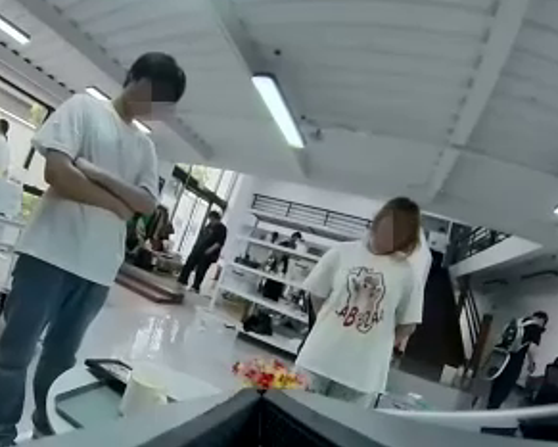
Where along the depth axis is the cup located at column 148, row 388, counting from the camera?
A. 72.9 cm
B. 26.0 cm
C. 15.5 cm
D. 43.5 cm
D

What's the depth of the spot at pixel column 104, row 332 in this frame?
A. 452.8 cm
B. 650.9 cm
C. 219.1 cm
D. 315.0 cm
C

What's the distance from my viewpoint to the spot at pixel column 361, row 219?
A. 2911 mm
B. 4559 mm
B

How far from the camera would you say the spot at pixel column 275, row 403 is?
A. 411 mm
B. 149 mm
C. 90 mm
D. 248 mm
C

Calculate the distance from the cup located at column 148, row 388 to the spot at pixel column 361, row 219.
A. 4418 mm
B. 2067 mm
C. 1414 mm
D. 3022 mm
A

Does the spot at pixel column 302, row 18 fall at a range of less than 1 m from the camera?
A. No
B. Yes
A

